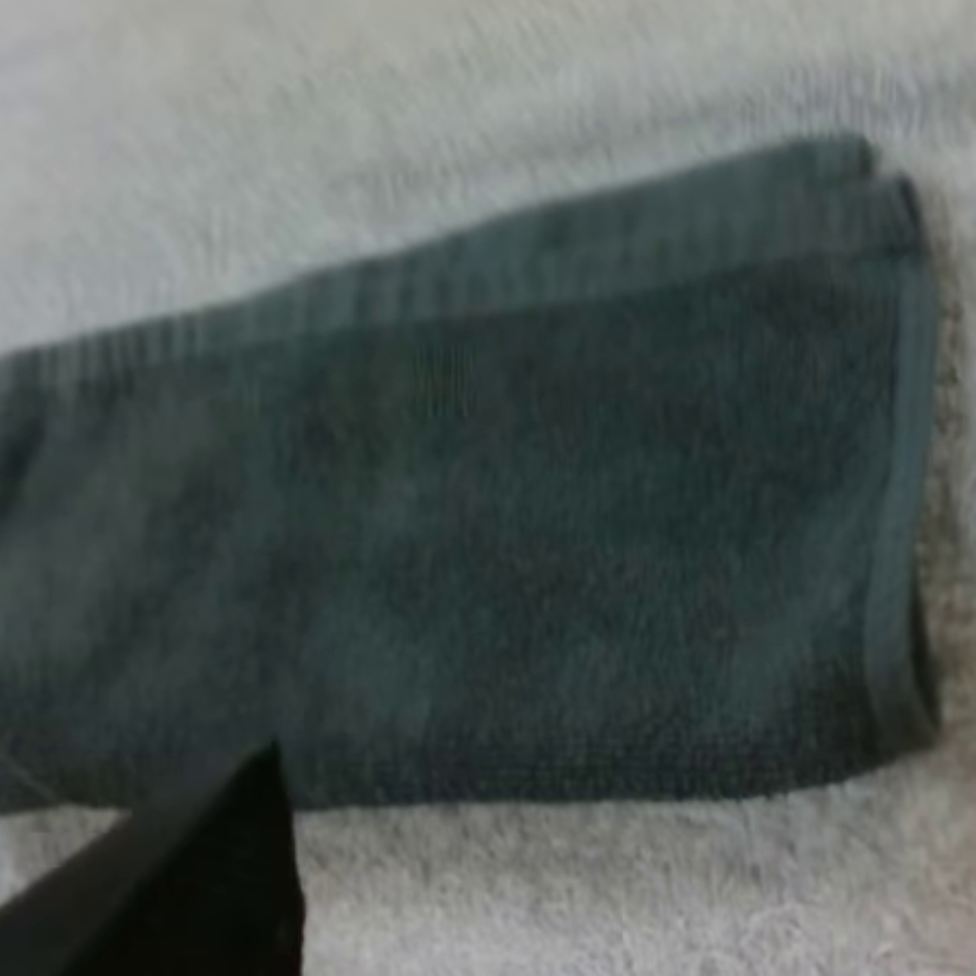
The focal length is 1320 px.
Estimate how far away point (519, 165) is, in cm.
35.0
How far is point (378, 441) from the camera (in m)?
0.33
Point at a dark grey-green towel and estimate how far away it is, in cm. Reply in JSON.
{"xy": [523, 508], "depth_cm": 30.2}
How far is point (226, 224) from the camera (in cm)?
39.8
